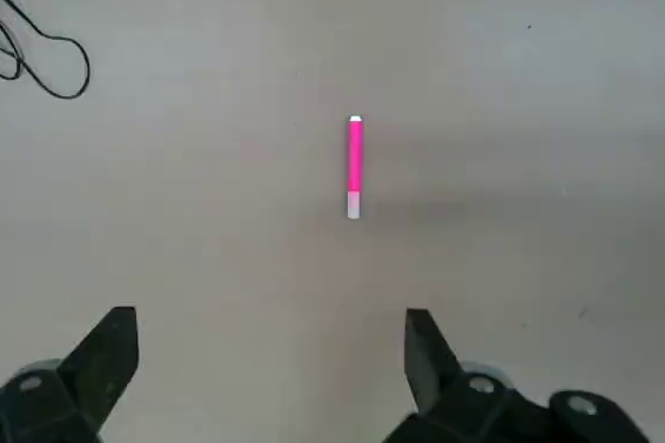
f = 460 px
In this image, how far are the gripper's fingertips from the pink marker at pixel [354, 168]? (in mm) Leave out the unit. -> 441
